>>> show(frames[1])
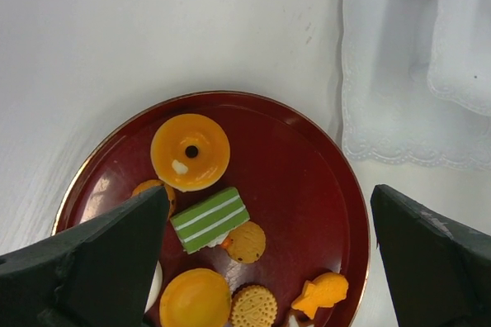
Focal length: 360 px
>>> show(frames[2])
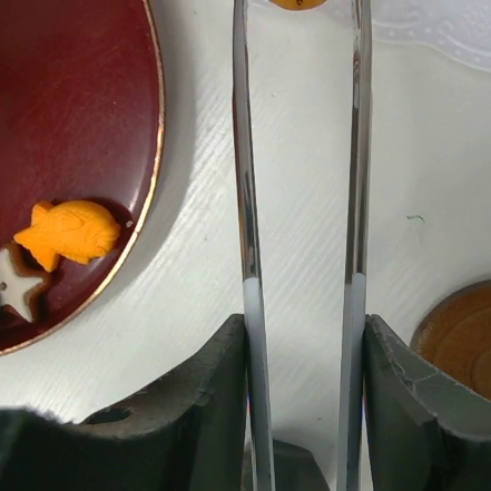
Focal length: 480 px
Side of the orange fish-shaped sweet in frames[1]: right.
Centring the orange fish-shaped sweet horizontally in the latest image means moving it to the right.
